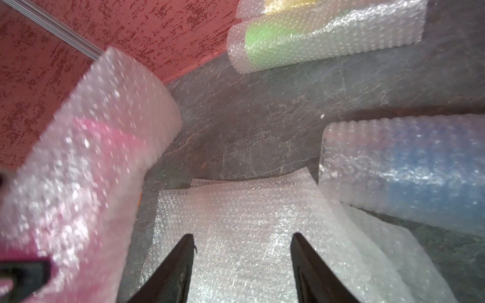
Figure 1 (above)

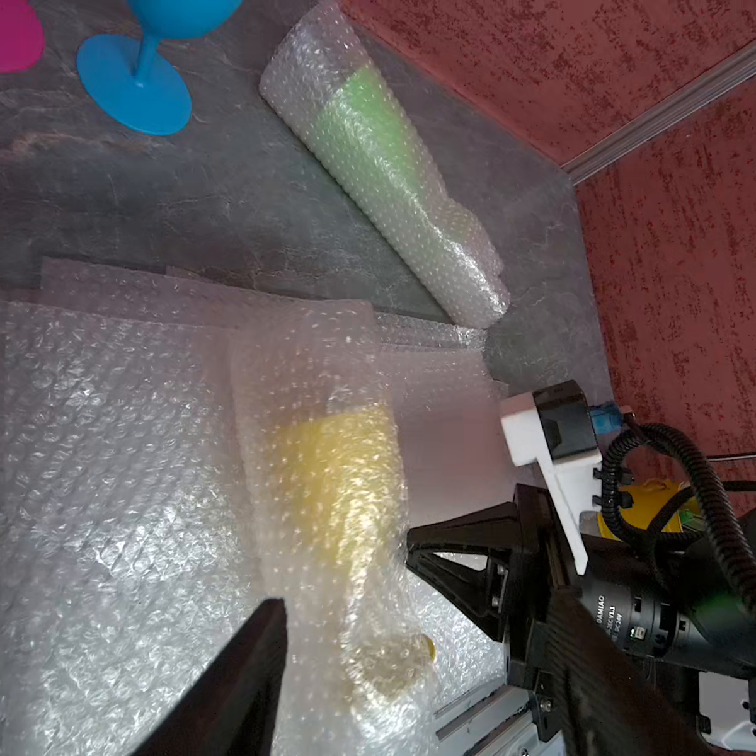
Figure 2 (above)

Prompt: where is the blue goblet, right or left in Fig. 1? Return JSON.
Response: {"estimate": "right"}

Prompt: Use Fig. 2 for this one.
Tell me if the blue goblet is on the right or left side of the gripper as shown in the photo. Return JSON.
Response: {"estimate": "left"}

